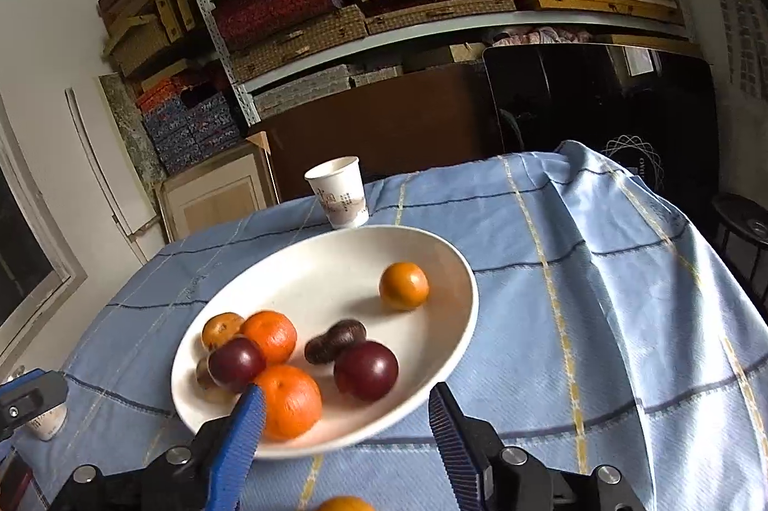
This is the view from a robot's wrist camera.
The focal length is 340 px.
**Which one's further back, the white paper cup located at (335, 180) or the dark fruit located at (366, 369)?**
the white paper cup

**Across, is the dark fruit located at (366, 369) bigger than 4 inches? Write 1 for yes and 0 for no.**
0

**Compute the norm of the vector from the dark fruit located at (366, 369) to the white oval plate located at (320, 281).**
6.7 inches

**I'd like the distance from the camera to the orange located at (292, 396).**
7.5 inches

